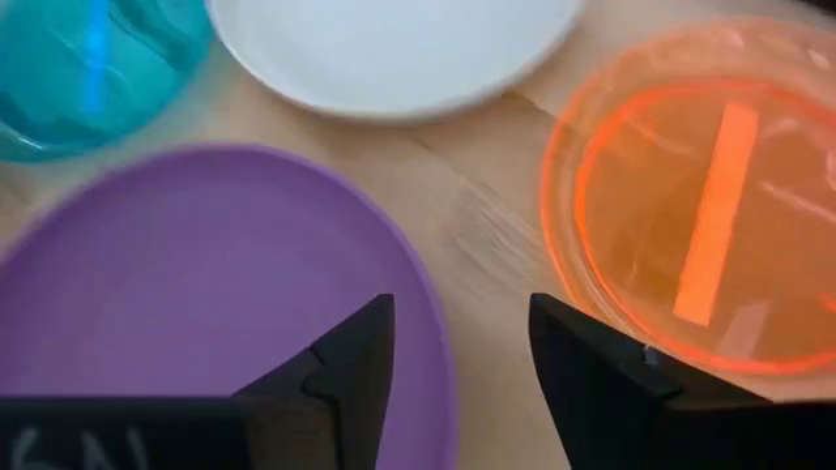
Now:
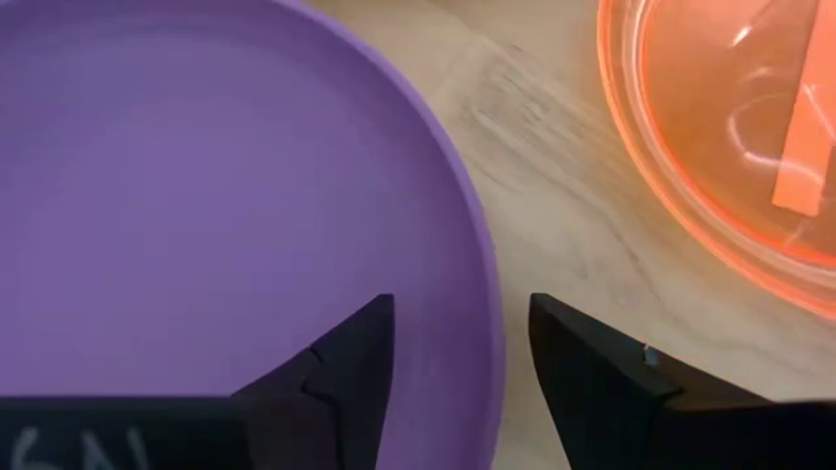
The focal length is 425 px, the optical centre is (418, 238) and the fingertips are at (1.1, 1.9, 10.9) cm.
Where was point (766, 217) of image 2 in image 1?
[670, 322]
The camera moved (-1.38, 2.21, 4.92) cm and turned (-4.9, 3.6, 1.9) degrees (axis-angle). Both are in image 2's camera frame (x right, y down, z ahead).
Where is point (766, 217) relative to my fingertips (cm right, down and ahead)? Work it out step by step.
Match in image 1: (670, 322)
Lens distortion: small
Without the rotation = (670, 322) rotated by (4.9, -3.6, -1.9) degrees = (634, 275)
Disparity in x = 634 - 766 = -132 px
Pixels from centre = 634 - 418 = 216 px
Depth = (focal length · move right - pixels from centre · move ahead) / disparity = (425 · (-1.38) - 216 · 4.92) / (-132) = (-586.5 - 1062.72) / (-132) = -1649.22 / (-132) = 12.5 cm
Right of the camera ≈ 10.4 cm
Down from the camera ≈ -0.6 cm
From the fingertips = (right, down, depth) - fingertips = (10.4, -0.6, 12.5) - (1.1, 1.9, 10.9) = (9.3, -2.5, 1.6) cm
If I closed now, would that point be between the fingertips? no
